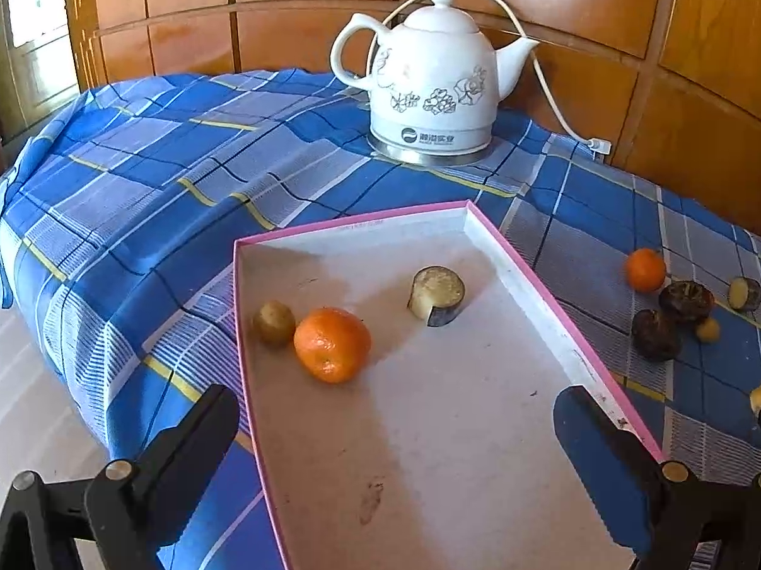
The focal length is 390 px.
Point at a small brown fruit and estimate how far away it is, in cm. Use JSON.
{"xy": [274, 322], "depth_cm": 22.0}
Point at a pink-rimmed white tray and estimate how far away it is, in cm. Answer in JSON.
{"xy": [525, 271], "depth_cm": 25.6}
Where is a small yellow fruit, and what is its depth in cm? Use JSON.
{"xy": [708, 329], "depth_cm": 25.1}
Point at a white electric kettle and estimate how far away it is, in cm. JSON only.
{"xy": [430, 88], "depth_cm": 36.2}
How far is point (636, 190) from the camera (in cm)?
43.2
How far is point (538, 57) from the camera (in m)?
0.462
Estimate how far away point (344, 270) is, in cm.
28.4
